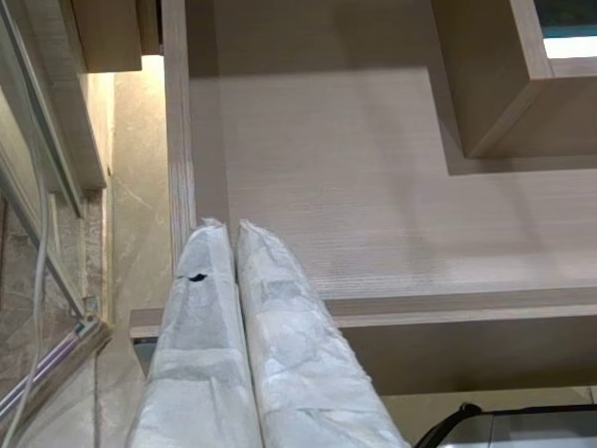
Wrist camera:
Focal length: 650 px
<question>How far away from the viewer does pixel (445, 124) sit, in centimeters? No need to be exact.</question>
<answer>64 cm</answer>
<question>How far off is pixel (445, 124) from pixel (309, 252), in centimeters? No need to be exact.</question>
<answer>18 cm</answer>
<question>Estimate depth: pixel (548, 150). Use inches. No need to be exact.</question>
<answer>25 in</answer>
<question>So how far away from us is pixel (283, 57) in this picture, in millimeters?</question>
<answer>651 mm</answer>
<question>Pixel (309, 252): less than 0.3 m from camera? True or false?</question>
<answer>false</answer>
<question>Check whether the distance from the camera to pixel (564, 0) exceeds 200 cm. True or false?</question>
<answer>false</answer>
